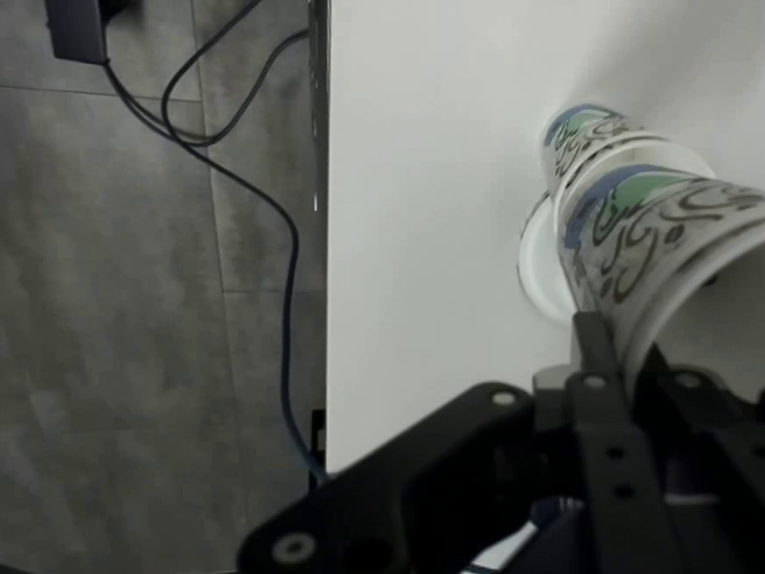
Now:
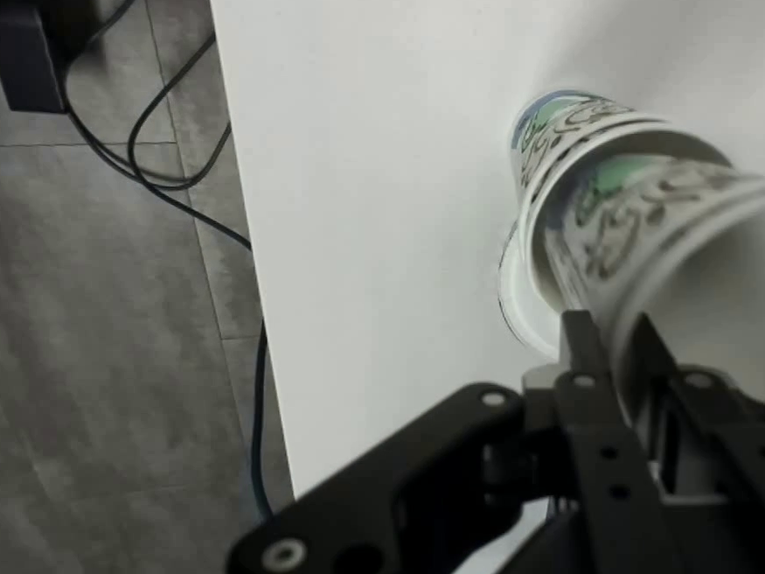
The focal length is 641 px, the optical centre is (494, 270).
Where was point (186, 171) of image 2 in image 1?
[207, 129]
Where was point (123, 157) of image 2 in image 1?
[153, 111]
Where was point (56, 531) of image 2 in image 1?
[45, 462]
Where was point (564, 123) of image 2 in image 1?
[592, 132]
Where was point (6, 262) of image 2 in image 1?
[27, 199]
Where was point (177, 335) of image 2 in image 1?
[181, 284]
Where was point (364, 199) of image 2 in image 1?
[423, 175]
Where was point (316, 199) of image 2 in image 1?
[386, 171]
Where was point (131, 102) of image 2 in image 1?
[163, 60]
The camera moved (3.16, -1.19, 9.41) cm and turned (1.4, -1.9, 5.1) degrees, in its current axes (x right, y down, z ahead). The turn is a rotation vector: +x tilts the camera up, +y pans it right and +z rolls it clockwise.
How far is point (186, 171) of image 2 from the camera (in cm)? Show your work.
Same point in image 1: (207, 129)
Lens distortion: small
Corrected for the turn = (207, 129) rotated by (-1.4, 1.9, -5.1) degrees = (223, 172)
Parallax in x = 223 - 186 = 37 px
Pixels from centre = 223 - 494 = -271 px
Depth = (focal length * move right - pixels from centre * move ahead) / parallax = (641 * 3.16 - (-271) * 9.41) / 37 = (2025.56 - (-2550.11)) / 37 = 4575.67 / 37 = 123.7 cm
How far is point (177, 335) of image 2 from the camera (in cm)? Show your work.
Same point in image 1: (181, 284)
Lens distortion: small
Corrected for the turn = (181, 284) rotated by (-1.4, 1.9, -5.1) degrees = (210, 326)
Parallax in x = 210 - 177 = 33 px
Pixels from centre = 210 - 494 = -284 px
Depth = (focal length * move right - pixels from centre * move ahead) / parallax = (641 * 3.16 - (-284) * 9.41) / 33 = (2025.56 - (-2672.44)) / 33 = 4698 / 33 = 142.4 cm
